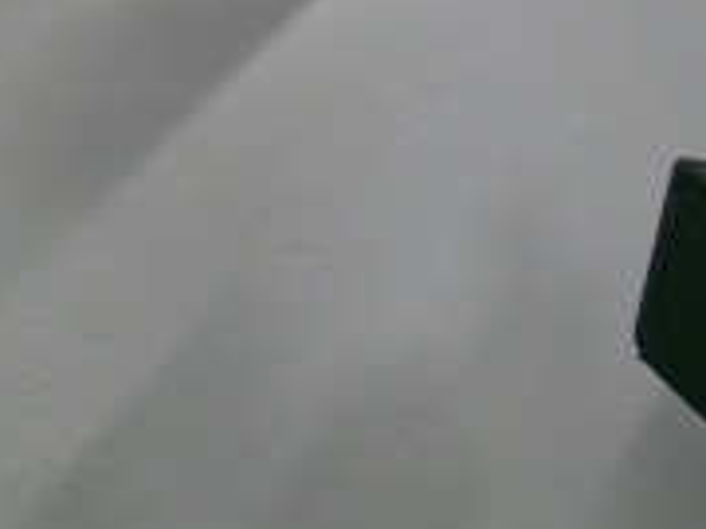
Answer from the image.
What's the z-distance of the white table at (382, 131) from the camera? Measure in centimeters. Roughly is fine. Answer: 16 centimeters
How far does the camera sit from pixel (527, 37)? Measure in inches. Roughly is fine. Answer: 6 inches
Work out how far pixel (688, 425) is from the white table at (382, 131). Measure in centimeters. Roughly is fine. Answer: 7 centimeters
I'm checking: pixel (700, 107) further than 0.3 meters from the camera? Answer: Nope
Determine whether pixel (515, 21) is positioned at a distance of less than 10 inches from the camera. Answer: Yep
